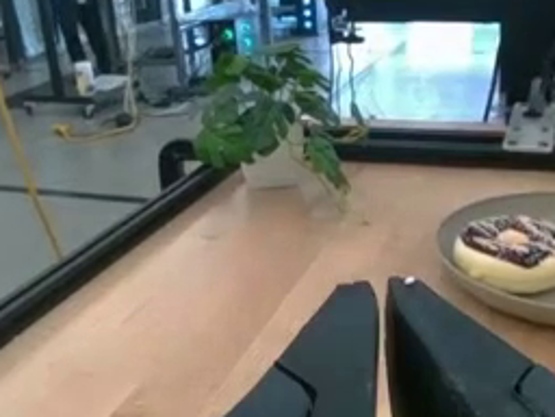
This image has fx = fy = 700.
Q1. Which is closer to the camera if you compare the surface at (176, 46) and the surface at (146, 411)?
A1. the surface at (146, 411)

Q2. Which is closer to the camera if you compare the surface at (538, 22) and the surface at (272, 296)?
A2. the surface at (272, 296)

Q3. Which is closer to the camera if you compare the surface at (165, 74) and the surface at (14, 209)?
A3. the surface at (14, 209)

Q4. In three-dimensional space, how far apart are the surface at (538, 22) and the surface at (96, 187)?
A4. 2.13 metres

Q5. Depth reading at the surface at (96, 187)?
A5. 2.83 metres

